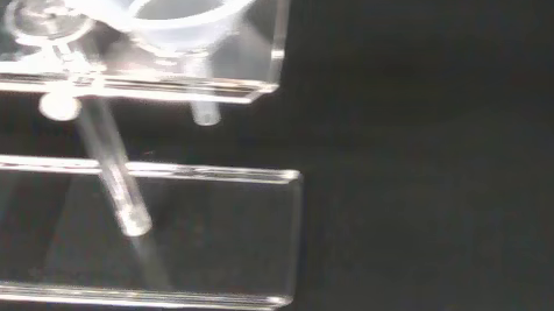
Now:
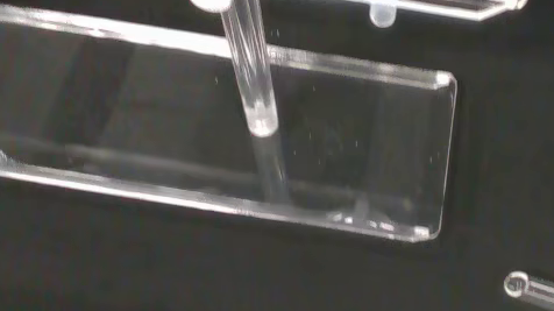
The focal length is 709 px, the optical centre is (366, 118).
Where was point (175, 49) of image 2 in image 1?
[61, 173]
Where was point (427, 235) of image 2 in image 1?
[281, 303]
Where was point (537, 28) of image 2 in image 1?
[369, 128]
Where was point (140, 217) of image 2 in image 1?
out of view
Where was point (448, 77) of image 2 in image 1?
[296, 173]
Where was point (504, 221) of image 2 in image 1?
[346, 284]
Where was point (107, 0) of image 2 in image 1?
[2, 139]
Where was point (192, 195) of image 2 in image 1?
[75, 292]
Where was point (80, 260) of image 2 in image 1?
out of view
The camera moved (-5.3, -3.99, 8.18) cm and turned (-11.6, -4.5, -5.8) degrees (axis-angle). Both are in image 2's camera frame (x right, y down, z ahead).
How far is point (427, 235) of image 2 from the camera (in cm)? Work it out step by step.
In image 1: (281, 303)
Lens distortion: small
Corrected for the turn = (281, 303) rotated by (11.6, 4.5, 5.8) degrees = (328, 149)
Disparity in x = 328 − 427 = -99 px
Pixels from centre = 328 − 366 = -38 px
Depth = (focal length × move right − pixels from centre × move ahead) ÷ disparity = (709 × (-5.3) − (-38) × 8.18) ÷ (-99) = (-3757.7 − (-310.84)) ÷ (-99) = -3446.86 ÷ (-99) = 34.8 cm
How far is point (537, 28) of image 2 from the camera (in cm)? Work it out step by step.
In image 1: (369, 128)
Lens distortion: small
Corrected for the turn = (369, 128) rotated by (11.6, 4.5, 5.8) degrees = (432, -14)
Disparity in x = 432 − 537 = -105 px
Pixels from centre = 432 − 366 = 66 px
Depth = (focal length × move right − pixels from centre × move ahead) ÷ disparity = (709 × (-5.3) − 66 × 8.18) ÷ (-105) = (-3757.7 − 539.88) ÷ (-105) = -4297.58 ÷ (-105) = 40.9 cm
